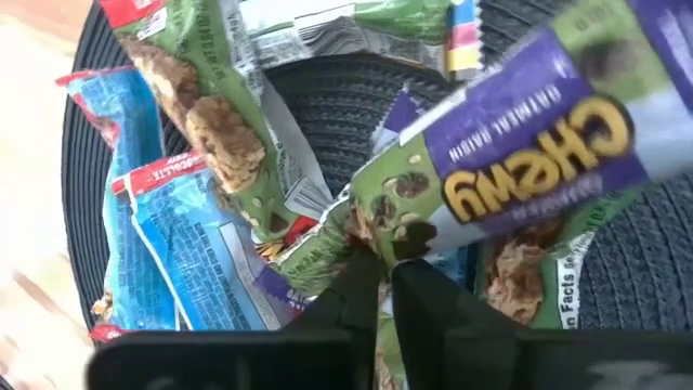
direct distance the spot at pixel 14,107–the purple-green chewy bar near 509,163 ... 30.4 centimetres
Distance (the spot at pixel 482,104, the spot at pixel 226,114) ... 7.4 centimetres
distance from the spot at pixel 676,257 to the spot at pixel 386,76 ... 9.7 centimetres
